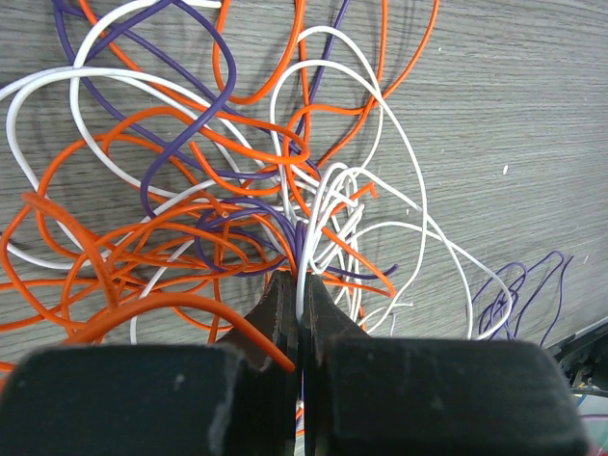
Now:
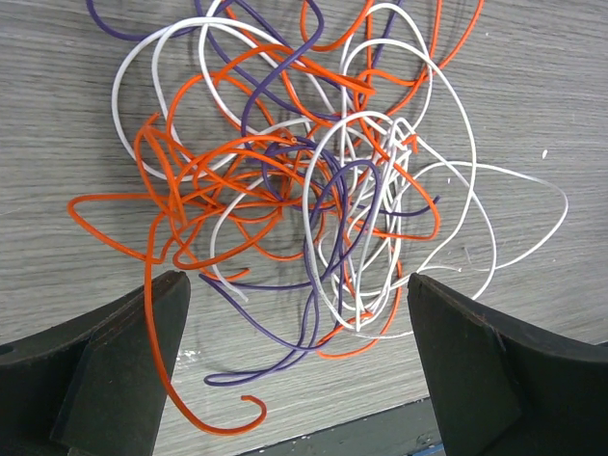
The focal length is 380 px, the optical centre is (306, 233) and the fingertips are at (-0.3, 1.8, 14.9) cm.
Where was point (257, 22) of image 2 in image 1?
[157, 58]
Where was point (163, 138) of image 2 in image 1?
[50, 213]
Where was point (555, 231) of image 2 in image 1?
[519, 244]
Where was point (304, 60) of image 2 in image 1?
[221, 108]
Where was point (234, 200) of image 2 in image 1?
[154, 275]
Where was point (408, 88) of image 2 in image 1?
[355, 117]
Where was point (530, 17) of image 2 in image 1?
[485, 27]
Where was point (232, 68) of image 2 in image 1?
[125, 128]
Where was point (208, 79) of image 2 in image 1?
[93, 145]
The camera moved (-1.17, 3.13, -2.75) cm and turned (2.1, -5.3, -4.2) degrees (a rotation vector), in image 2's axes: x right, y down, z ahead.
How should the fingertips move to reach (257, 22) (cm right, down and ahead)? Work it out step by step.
Match in image 1: (157, 58)
Lens distortion: small
Without the rotation = (157, 58) rotated by (-2.1, 5.3, 4.2) degrees = (210, 71)
Disparity in y = 71 - 22 = 49 px
Pixels from centre = 71 - 233 = -162 px
Depth = (focal length × move down - pixels from centre × move ahead) / disparity = (380 × 3.13 - (-162) × (-2.75)) / 49 = (1189.4 - 445.5) / 49 = 743.9 / 49 = 15.2 cm
Right of the camera = (x - centre x) × depth / focal length = (257 - 306) × 15.2 / 380 = -2.0 cm
Down from the camera = (y - centre y) × depth / focal length = (22 - 233) × 15.2 / 380 = -8.4 cm
From the fingertips = (right, down, depth) - fingertips = (-2.0, -8.4, 15.2) - (-0.3, 1.8, 14.9) = (-1.7, -10.2, 0.3) cm
Would closing now pinch that exact spot? no
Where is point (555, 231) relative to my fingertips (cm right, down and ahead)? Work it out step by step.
Match in image 1: (519, 244)
Lens distortion: small
Without the rotation = (519, 244) rotated by (-2.1, 5.3, 4.2) degrees = (566, 277)
Disparity in y = 277 - 231 = 46 px
Pixels from centre = 277 - 233 = 44 px
Depth = (focal length × move down - pixels from centre × move ahead) / disparity = (380 × 3.13 - 44 × (-2.75)) / 46 = (1189.4 - (-121)) / 46 = 1310.4 / 46 = 28.5 cm
Right of the camera ≈ 19.0 cm
Down from the camera ≈ -0.1 cm
From the fingertips = (right, down, depth) - fingertips = (19.0, -0.1, 28.5) - (-0.3, 1.8, 14.9) = (19.3, -1.9, 13.6) cm
Would closing now pinch that exact spot? no
